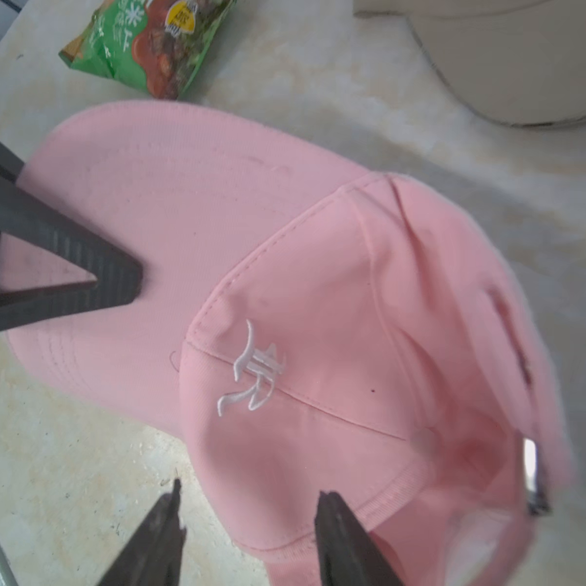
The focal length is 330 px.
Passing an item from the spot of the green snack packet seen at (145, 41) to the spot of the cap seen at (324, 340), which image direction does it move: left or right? right
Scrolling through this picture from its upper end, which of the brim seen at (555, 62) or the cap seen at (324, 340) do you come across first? the brim
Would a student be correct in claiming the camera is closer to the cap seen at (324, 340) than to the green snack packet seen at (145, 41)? yes
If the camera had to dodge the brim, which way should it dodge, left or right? left
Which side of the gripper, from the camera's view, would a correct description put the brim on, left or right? right
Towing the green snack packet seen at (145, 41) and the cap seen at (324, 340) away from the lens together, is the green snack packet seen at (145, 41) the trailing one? no
